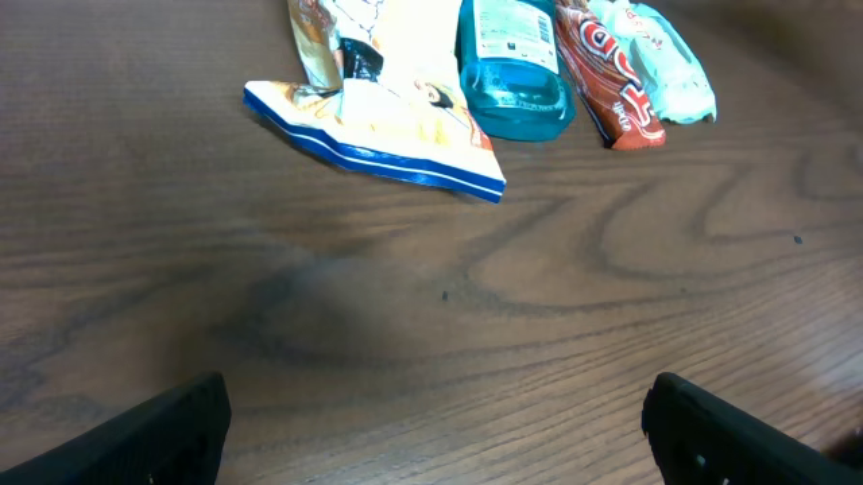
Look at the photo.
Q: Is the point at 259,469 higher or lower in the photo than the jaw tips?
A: lower
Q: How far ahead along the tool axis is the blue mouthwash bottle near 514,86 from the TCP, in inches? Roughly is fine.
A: 8 inches
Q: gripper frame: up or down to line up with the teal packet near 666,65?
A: up
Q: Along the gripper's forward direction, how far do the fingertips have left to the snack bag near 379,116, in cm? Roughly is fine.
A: 13 centimetres
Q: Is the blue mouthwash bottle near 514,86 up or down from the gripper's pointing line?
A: up
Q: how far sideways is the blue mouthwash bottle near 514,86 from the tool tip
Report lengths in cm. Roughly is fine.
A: right 5 centimetres
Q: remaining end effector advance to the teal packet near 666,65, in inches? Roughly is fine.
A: 12 inches
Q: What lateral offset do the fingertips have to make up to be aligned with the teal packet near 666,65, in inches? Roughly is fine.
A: right 7 inches
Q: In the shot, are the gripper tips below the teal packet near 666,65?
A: yes
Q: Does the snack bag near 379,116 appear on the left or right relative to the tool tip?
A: left
